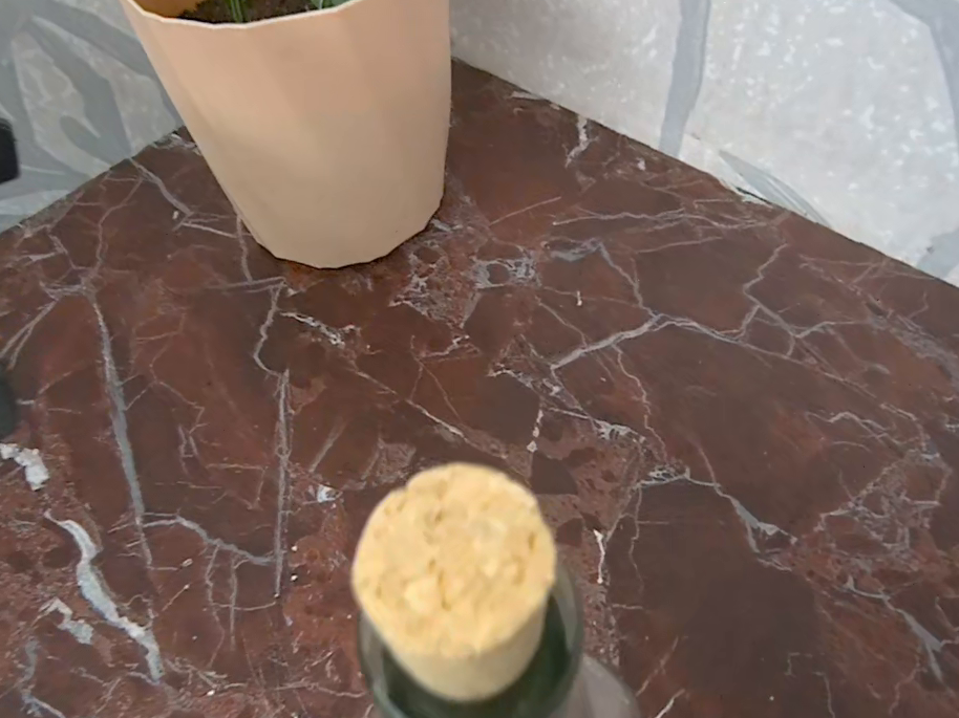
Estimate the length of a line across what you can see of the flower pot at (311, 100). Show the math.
Physical span ~ 17.2 cm
Edges: (161, 80), (449, 105)
Span in the image = sqrt((449 - 161)**2 + (105 - 80)**2) = 289 px
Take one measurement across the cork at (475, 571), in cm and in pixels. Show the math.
Physical span ~ 2.2 cm
Edges: (379, 636), (545, 524)
Span in the image = sqrt((545 - 379)**2 + (636 - 524)**2) = 200 px
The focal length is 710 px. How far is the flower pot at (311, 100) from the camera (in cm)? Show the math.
Distance = focal length * physical span / span in the image = 710 * 17.2 / 289 = 42.3 cm
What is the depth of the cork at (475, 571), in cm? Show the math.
Distance = focal length * physical span / span in the image = 710 * 2.2 / 200 = 7.8 cm
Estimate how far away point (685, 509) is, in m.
0.379
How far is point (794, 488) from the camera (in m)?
0.382
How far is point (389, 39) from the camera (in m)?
0.386
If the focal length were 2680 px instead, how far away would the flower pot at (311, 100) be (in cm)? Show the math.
Distance = focal length * physical span / span in the image = 2680 * 17.2 / 289 = 159.5 cm
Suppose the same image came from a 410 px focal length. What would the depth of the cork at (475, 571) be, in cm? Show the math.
Distance = focal length * physical span / span in the image = 410 * 2.2 / 200 = 4.5 cm
